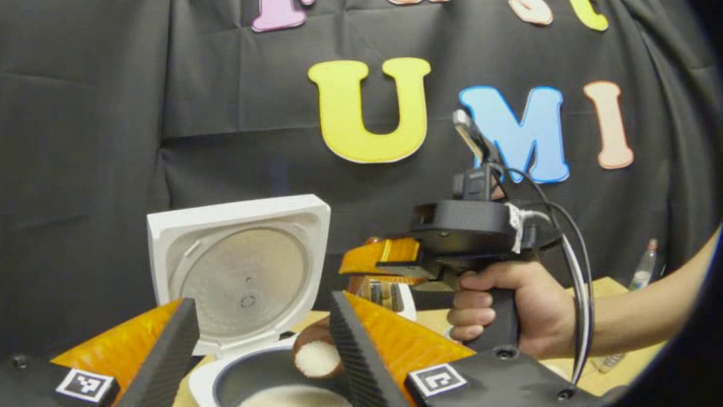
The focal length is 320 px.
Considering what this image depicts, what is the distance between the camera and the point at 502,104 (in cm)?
83.7

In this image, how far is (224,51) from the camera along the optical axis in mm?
844

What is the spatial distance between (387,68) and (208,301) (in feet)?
2.655

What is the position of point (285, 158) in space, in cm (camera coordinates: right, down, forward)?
(-22.0, -14.9, 88.1)

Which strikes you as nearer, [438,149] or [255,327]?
[255,327]

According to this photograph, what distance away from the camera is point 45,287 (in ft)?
1.434

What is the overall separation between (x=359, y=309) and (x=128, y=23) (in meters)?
1.095

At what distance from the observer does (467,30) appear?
81.0cm

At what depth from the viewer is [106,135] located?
0.623 meters

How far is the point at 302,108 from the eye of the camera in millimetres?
867

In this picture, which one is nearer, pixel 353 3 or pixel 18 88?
pixel 18 88

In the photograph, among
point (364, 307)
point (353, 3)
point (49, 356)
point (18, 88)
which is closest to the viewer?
point (364, 307)

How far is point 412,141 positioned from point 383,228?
0.938 ft

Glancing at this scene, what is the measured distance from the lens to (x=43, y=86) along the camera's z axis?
39.7 centimetres

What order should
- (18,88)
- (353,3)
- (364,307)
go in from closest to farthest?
(364,307)
(18,88)
(353,3)

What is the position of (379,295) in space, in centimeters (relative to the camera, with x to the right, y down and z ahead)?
(4.7, 21.1, 62.4)

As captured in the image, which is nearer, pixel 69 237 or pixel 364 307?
pixel 364 307

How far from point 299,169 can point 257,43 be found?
0.488 metres

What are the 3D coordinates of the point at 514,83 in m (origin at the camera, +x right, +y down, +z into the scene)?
(0.506, -0.376, 0.827)

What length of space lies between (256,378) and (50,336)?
57.9 centimetres

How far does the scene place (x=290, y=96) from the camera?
86.4 centimetres

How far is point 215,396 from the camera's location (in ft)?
1.022

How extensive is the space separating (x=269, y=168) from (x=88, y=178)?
0.523 meters
